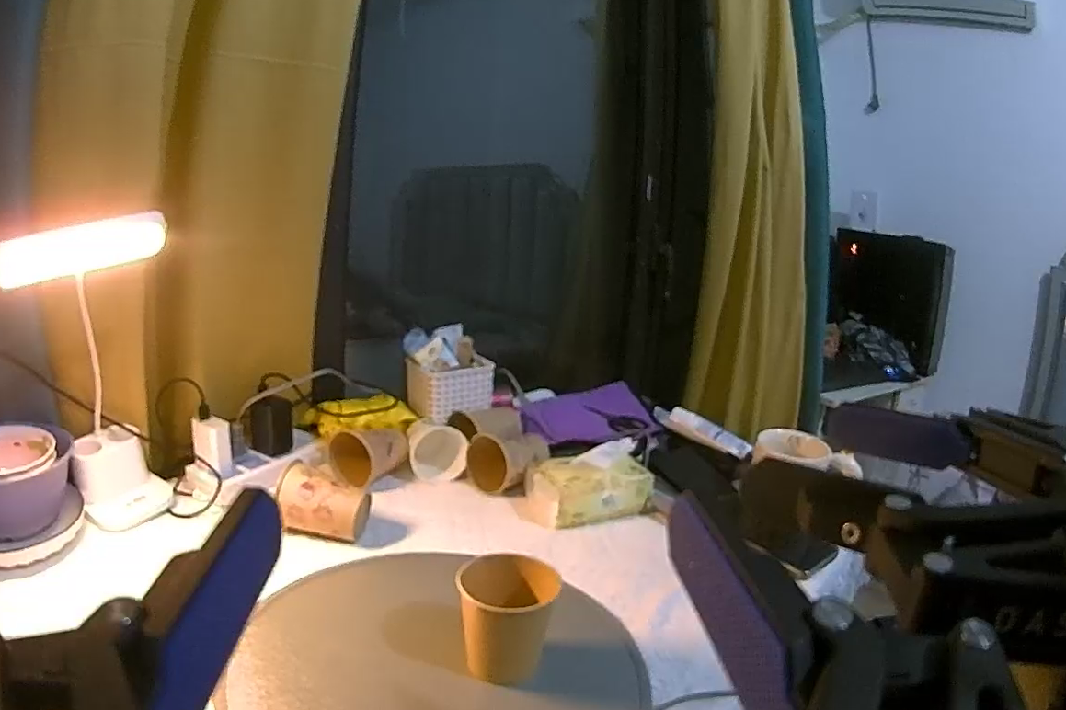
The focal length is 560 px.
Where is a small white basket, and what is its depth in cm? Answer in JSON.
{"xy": [445, 391], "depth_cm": 75.2}
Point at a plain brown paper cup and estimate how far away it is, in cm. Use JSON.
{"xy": [507, 595], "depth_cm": 38.5}
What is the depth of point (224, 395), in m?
0.641
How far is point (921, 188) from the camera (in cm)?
160.0
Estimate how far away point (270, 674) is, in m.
0.337
